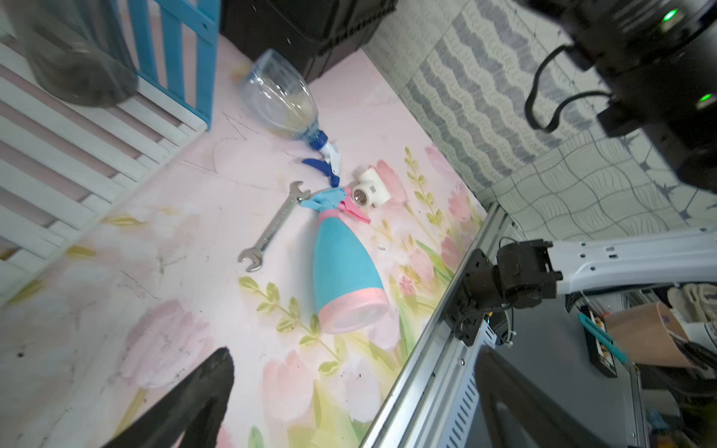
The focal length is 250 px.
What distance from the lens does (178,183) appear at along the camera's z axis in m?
0.308

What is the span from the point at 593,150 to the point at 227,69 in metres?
0.729

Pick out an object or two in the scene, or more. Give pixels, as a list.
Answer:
- clear bottle (281,96)

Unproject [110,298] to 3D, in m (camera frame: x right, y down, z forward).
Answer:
(-0.230, 0.072, 0.238)

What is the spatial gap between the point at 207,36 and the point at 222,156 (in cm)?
13.9

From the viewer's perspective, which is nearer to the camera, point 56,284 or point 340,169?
point 56,284

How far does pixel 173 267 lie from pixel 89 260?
6.7 cm

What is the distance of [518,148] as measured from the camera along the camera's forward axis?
0.613 m

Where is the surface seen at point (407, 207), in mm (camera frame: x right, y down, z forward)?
(108, -20, 504)

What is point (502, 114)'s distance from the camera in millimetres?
602

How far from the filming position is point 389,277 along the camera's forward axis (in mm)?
413

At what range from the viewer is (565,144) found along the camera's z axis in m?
0.553

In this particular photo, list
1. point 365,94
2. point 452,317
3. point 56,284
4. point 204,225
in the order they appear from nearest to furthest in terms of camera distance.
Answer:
point 56,284 < point 204,225 < point 452,317 < point 365,94

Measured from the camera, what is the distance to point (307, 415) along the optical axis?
0.916ft

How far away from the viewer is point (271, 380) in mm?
275

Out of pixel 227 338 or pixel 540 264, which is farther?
pixel 540 264

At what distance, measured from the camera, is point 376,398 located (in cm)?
32.4

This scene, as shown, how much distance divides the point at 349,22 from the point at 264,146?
24.7 cm
